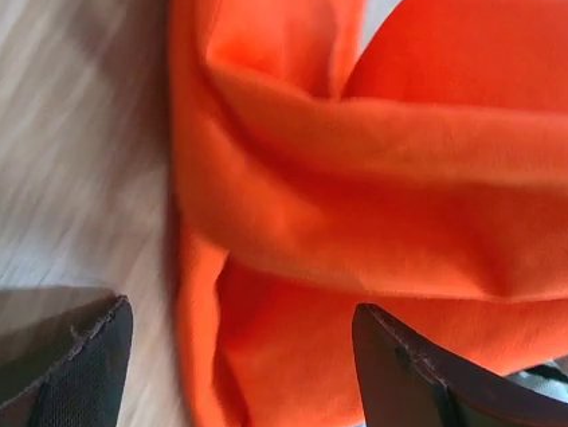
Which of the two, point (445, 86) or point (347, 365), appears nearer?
point (445, 86)

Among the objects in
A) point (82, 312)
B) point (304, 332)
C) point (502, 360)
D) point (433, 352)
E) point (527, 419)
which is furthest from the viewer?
point (304, 332)

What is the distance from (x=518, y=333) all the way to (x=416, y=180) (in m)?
0.07

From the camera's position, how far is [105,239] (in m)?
0.13

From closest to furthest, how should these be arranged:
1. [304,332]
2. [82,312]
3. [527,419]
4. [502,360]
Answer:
[527,419] < [82,312] < [502,360] < [304,332]

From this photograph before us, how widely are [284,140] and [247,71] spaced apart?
0.02 meters

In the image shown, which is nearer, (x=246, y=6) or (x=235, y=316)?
(x=246, y=6)

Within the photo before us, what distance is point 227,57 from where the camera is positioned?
0.444ft

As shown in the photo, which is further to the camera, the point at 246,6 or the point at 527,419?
the point at 246,6

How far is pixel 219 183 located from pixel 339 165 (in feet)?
0.10

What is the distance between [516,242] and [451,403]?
0.229 feet

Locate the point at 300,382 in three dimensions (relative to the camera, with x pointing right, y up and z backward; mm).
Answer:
(6, -62, -191)

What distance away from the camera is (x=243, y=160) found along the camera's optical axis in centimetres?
13.4

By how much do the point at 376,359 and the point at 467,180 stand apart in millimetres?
50

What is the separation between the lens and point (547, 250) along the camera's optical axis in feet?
0.44

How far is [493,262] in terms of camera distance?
0.451 ft

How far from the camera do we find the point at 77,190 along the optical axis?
11.7cm

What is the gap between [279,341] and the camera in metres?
0.19

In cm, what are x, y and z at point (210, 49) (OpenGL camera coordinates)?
(-1.8, 4.0, -12.8)

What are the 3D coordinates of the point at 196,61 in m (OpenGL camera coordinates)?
(-0.021, 0.037, -0.129)

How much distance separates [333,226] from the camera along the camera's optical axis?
13.9cm

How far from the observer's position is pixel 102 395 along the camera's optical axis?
113 millimetres

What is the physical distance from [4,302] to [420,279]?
99 millimetres
